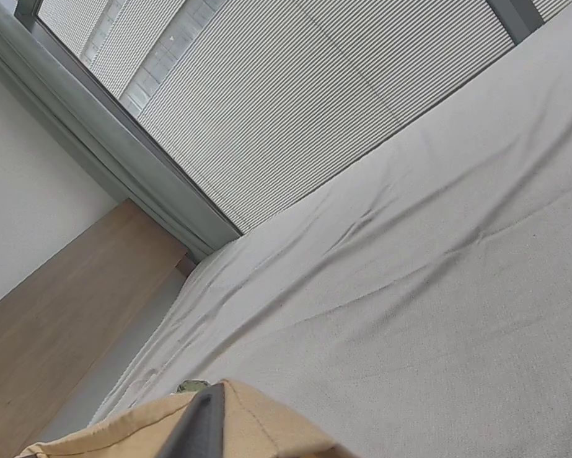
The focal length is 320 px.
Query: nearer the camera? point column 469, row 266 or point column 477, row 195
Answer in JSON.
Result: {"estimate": "point column 469, row 266"}
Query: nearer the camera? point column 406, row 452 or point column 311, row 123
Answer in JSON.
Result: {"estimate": "point column 406, row 452"}
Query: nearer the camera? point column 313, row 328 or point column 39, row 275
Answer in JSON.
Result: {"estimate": "point column 313, row 328"}
